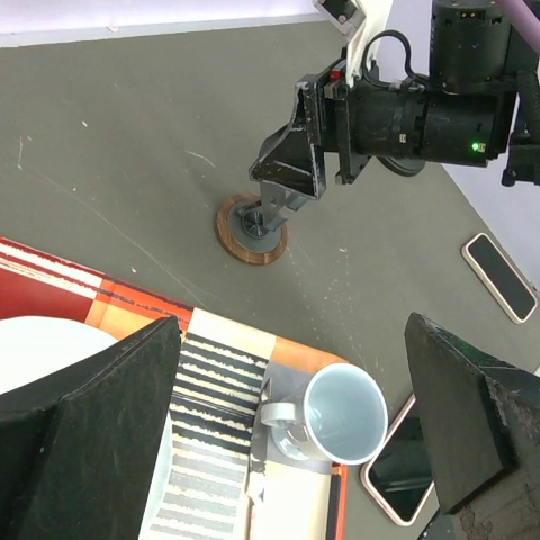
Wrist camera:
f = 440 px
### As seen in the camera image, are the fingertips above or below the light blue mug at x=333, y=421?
above

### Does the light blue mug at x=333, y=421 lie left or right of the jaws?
right

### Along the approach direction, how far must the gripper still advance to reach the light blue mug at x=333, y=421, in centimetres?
8.5 centimetres

